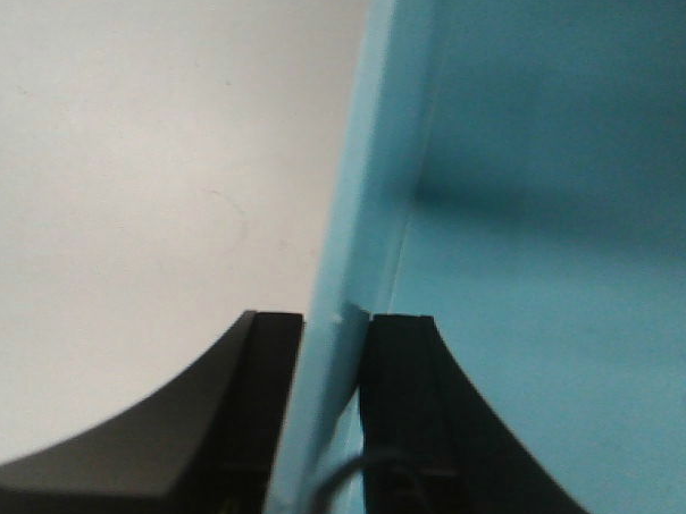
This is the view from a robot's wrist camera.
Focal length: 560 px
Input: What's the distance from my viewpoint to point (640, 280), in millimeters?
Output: 193 millimeters, roughly.
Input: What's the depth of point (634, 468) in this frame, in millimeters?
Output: That's 204 millimeters.
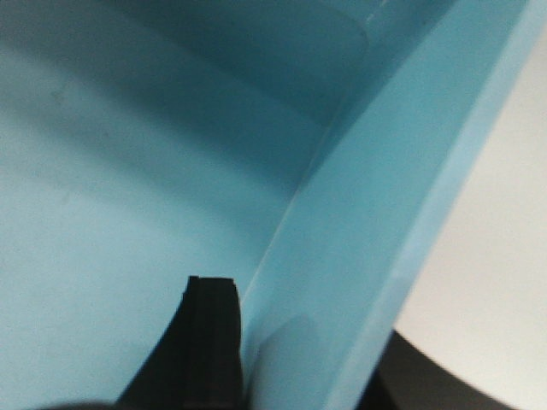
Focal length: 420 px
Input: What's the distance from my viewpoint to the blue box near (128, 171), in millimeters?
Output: 177 millimeters, roughly.
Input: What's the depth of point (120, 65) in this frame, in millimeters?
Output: That's 176 millimeters.
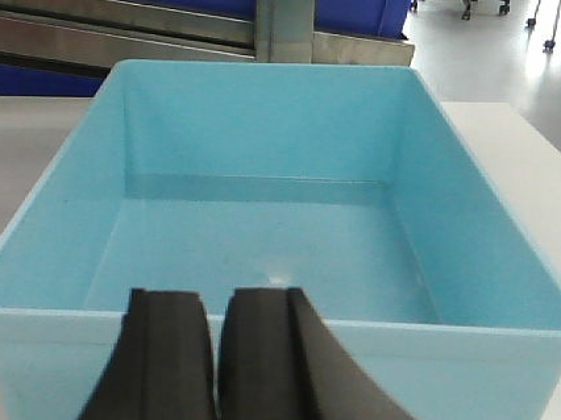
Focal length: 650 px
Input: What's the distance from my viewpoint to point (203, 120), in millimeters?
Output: 537 millimeters, roughly.
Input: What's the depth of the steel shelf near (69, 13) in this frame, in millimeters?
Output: That's 699 millimeters.
